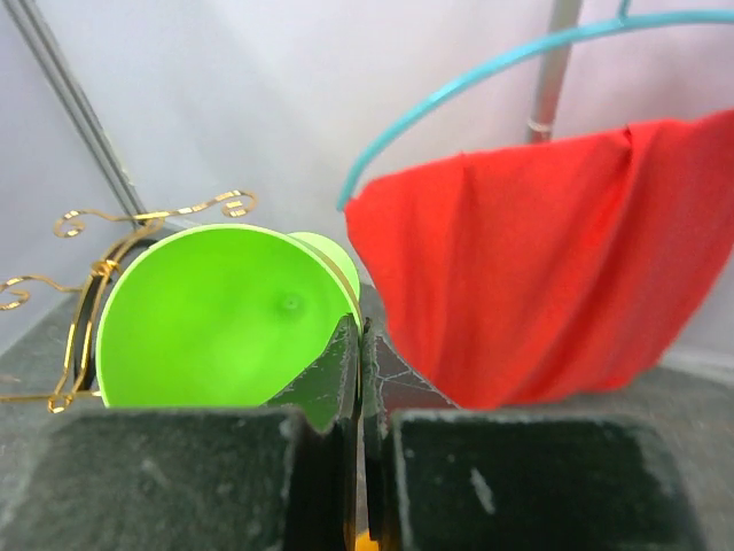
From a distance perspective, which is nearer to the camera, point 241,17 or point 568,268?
point 568,268

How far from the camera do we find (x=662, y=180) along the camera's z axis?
0.348 metres

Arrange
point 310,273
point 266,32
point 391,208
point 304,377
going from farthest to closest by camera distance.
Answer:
point 266,32 → point 391,208 → point 310,273 → point 304,377

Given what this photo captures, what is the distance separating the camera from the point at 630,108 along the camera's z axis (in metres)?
0.429

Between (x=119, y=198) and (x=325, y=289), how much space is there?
0.920 meters

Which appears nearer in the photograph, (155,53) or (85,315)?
(85,315)

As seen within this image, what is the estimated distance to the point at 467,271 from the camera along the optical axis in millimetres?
399

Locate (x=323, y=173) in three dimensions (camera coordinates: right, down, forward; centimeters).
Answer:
(-6.2, -15.0, 65.3)

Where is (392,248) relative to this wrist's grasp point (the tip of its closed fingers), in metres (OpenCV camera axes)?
(0.023, -0.040, 0.218)

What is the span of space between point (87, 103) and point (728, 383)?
1.114m

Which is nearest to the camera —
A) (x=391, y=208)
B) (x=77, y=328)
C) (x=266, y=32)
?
(x=391, y=208)

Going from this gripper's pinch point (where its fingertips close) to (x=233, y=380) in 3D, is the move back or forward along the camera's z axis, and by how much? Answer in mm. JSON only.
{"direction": "forward", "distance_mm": 21}

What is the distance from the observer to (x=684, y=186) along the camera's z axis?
0.354 m

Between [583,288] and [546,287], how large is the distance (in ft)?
0.107

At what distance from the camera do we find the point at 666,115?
1.382 ft

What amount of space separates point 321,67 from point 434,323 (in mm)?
336

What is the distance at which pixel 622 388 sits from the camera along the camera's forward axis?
0.609m

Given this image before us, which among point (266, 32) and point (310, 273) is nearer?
point (310, 273)

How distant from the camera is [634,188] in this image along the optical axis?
1.145 ft

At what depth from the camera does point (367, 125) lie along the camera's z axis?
0.563m

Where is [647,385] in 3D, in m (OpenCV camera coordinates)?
(0.387, 0.149, 0.611)

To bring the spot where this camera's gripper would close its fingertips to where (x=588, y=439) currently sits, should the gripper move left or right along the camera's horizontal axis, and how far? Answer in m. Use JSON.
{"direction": "right", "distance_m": 0.018}

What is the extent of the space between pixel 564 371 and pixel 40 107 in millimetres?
915

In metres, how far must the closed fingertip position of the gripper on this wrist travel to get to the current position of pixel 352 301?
0.018

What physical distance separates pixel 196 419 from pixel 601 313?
47.9cm

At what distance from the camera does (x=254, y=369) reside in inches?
6.99

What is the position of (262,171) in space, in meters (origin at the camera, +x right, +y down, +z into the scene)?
(-0.166, -0.167, 0.711)
